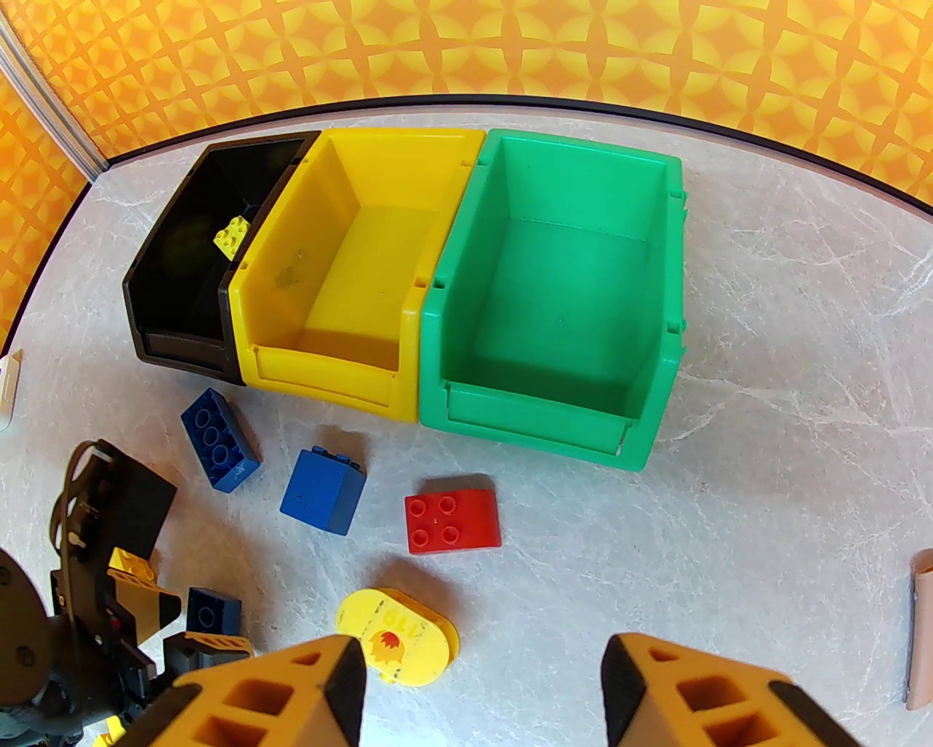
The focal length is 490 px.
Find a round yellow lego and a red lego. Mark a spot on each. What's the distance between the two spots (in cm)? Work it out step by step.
Round yellow lego: at (410, 644), depth ~ 22.0 cm
Red lego: at (458, 519), depth ~ 25.3 cm
Gap in the image plane ~ 6.3 cm
Depth gap = 25.3 - 22.0 = 3.3 cm
Total distance = sqrt(gap in the image plane**2 + depth gap**2) = sqrt(6.3**2 + 3.3**2) = 7.1 cm
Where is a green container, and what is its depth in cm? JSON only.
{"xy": [552, 317], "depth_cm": 30.2}
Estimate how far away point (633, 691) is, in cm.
7.2
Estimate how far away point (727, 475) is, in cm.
25.6
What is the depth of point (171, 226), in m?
0.307
